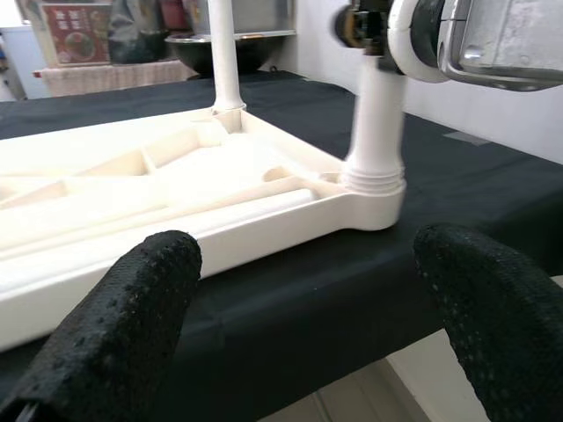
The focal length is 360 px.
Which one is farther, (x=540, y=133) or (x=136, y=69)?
(x=136, y=69)

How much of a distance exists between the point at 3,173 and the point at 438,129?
0.553 m

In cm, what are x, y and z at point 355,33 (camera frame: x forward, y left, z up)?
(23.5, -4.7, 11.6)

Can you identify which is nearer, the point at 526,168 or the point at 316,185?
the point at 316,185

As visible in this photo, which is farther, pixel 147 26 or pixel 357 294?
pixel 147 26

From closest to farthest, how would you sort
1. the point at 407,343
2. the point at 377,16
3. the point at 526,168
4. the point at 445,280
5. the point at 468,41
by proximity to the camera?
the point at 445,280, the point at 468,41, the point at 377,16, the point at 407,343, the point at 526,168

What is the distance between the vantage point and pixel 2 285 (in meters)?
0.208

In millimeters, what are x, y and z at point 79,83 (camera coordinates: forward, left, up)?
(1150, 661, 411)

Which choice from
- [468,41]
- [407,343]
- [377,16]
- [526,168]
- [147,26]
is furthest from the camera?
[147,26]

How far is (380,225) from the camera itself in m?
0.297

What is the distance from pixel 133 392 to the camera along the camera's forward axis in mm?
62

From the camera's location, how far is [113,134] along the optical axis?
0.465m

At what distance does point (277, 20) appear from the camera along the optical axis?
3.193 feet

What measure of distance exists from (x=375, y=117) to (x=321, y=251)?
11.0 cm

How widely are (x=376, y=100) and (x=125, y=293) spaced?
0.788ft

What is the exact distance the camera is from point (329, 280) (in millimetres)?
258

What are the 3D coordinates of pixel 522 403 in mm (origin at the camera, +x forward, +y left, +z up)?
(62, -41, -34)

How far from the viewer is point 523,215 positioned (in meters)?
0.323

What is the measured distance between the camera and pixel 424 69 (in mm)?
220

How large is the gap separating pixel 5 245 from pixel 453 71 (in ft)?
1.018

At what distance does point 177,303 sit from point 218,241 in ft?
0.539

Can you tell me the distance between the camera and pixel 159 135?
477mm
